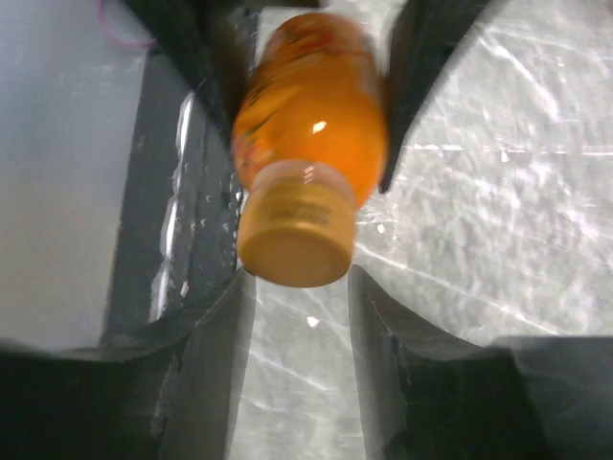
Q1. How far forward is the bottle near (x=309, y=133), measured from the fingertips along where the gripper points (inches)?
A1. Approximately 1.0 inches.

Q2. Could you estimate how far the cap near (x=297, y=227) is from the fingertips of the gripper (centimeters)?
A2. I estimate 4.0 centimeters.

